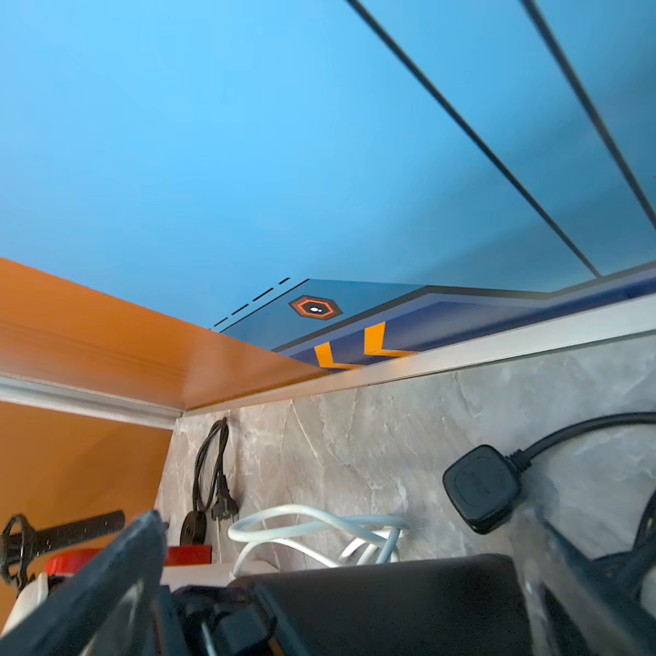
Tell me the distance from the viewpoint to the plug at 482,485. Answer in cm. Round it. ~24 cm
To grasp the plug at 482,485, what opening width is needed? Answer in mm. ~47 mm
